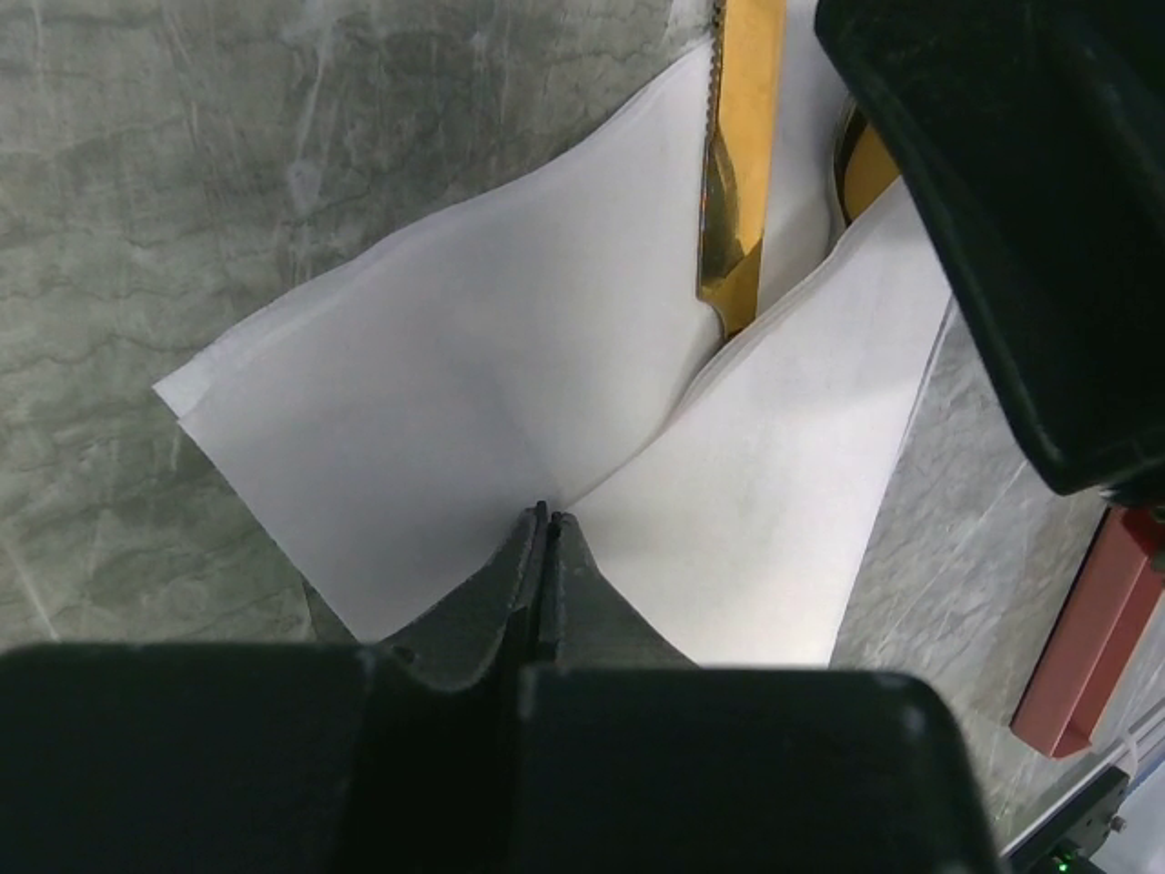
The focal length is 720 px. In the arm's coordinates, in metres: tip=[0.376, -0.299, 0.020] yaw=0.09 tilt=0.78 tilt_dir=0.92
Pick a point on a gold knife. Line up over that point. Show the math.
Gold knife: at (750, 26)
Spot straight below the gripper: (545, 521)
Error right in the image ≈ 0.044 m
Error up in the image ≈ 0.097 m
Image right, in the arm's axes = (cos(yaw), sin(yaw)) = (cos(0.09), sin(0.09)) = (0.996, 0.090)
Image up, in the arm's axes = (-sin(yaw), cos(yaw)) = (-0.090, 0.996)
Move = error right * image right + error up * image up = 0.044 * (0.996, 0.090) + 0.097 * (-0.090, 0.996) = (0.035, 0.101) m
Target = tip + move = (0.376, -0.299) + (0.035, 0.101) = (0.411, -0.198) m
Length of the move = sqrt(0.035^2 + 0.101^2) = 0.107 m
Lined up before the move (within 0.02 m)? 0.107 >= 0.02, so no
